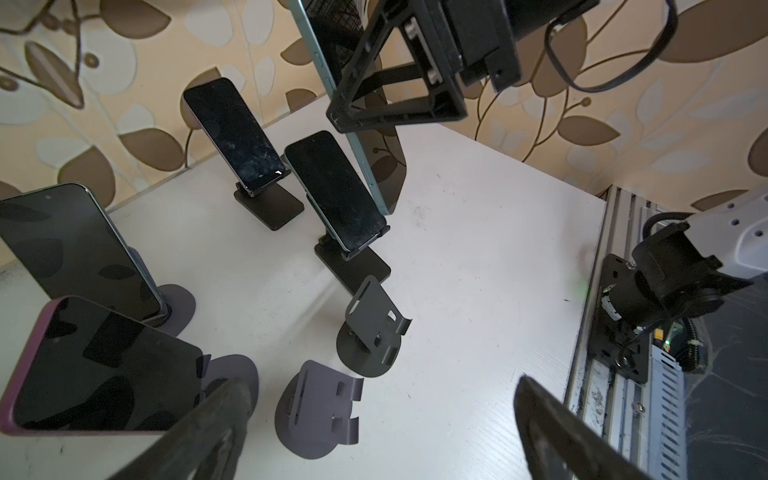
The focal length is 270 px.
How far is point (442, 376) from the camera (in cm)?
34.3
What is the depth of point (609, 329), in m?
0.39
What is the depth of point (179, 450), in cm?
6.4
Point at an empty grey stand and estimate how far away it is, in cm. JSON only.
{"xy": [374, 333], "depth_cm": 29.6}
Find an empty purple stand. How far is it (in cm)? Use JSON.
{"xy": [320, 407], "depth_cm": 25.1}
